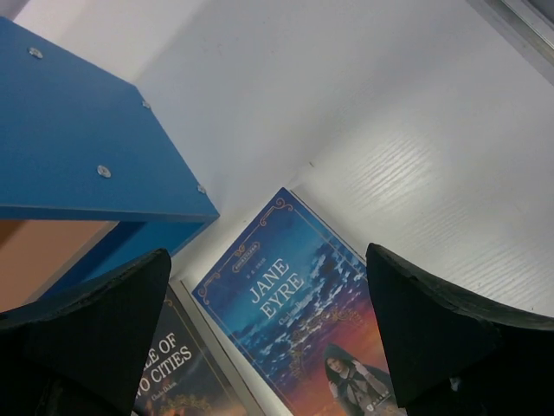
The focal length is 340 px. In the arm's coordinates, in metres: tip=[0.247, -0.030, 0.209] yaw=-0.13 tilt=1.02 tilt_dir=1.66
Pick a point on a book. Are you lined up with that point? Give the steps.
Book: at (286, 292)
Where the gripper would land if it went straight down: (337, 250)
Offset right in the picture: about -0.050 m
Offset up in the picture: about -0.038 m
Picture right, in the arm's axes = (cos(yaw), sin(yaw)) = (cos(-0.13), sin(-0.13)) = (0.992, -0.130)
Picture up, in the arm's axes = (-sin(yaw), cos(yaw)) = (0.130, 0.992)
Move = offset right * picture right + offset up * picture up = -0.050 * (0.992, -0.130) + (-0.038) * (0.130, 0.992) = (-0.055, -0.031) m
New position = tip + move = (0.247, -0.030) + (-0.055, -0.031) = (0.192, -0.061) m
Distance to move = sqrt((-0.055)^2 + (-0.031)^2) = 0.063 m
Lined up (within 0.02 m)? 0.063 >= 0.02, so no
